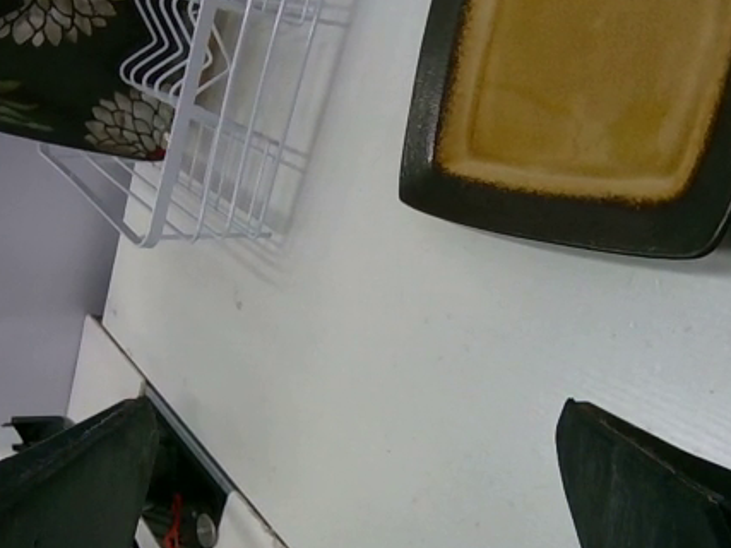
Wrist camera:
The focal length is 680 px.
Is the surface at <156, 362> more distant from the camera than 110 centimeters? no
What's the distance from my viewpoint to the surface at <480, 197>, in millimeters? approximately 367 millimeters
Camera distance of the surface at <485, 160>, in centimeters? approximately 37.9 centimeters
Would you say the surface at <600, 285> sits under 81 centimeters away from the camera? yes
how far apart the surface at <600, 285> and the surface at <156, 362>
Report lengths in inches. approximately 19.4 inches
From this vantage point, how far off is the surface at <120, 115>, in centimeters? approximately 59.0 centimeters
